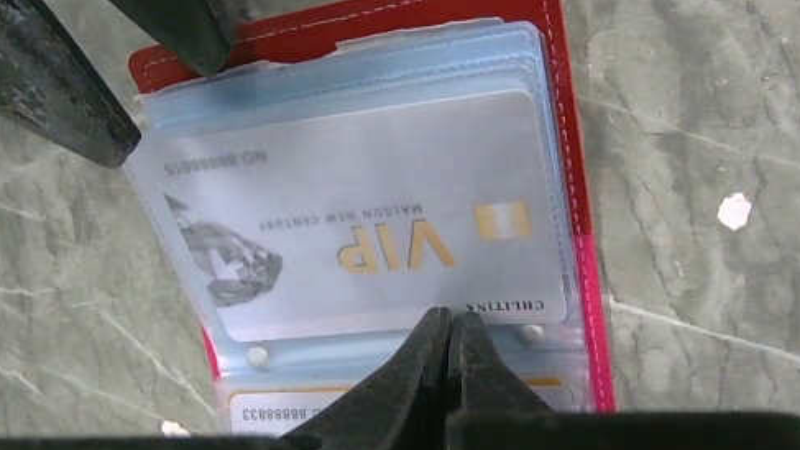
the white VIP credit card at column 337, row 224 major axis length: 8.9 cm
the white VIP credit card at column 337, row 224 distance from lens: 14.2 cm
